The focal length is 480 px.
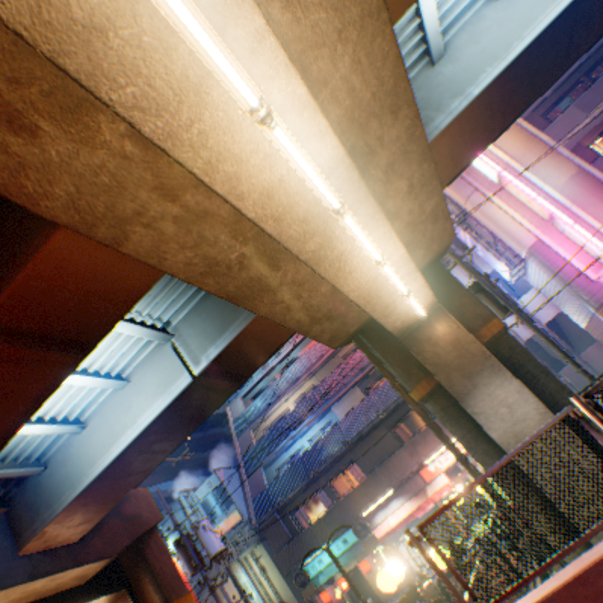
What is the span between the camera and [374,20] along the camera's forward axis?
616cm

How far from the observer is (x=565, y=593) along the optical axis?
16.0 ft

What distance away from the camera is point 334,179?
268 inches

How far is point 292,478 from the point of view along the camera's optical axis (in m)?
27.8

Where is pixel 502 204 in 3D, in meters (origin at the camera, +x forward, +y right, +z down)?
(27.09, 10.85, -5.11)

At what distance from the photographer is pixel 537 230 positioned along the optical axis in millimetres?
26045

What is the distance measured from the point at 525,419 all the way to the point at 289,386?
72.8 ft

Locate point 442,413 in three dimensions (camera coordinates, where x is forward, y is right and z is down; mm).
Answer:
(13619, 3951, 3211)

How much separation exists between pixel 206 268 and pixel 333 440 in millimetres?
22059

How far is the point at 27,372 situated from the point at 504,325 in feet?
38.5

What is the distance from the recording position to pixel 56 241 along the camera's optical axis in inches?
255

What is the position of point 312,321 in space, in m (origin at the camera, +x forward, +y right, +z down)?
(11.20, 0.23, 0.50)

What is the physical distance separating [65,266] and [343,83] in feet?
15.0

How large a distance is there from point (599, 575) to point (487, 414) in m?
8.18

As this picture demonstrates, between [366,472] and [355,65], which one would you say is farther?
[366,472]

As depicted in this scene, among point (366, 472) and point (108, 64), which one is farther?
point (366, 472)

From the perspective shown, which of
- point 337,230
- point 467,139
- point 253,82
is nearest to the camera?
point 253,82

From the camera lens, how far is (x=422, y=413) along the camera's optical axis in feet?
46.4

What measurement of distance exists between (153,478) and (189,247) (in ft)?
181

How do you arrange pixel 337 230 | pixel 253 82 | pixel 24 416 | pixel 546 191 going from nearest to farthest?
pixel 253 82
pixel 337 230
pixel 24 416
pixel 546 191

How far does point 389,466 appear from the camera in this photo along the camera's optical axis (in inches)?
1000

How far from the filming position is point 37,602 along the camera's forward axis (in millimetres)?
13093

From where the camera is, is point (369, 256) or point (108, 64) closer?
point (108, 64)
